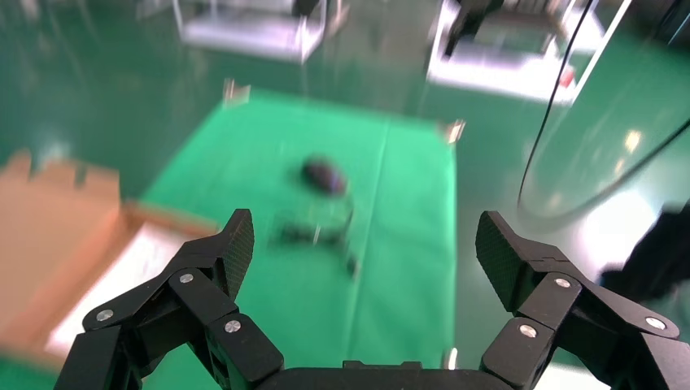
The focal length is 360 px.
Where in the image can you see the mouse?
(325,175)

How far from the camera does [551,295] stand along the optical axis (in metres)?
0.099

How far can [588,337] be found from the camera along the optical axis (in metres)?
0.100

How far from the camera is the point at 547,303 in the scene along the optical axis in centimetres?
9.5

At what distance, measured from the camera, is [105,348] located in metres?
0.081

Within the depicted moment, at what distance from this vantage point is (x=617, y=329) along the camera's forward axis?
0.309ft

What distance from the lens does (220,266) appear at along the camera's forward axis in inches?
4.74
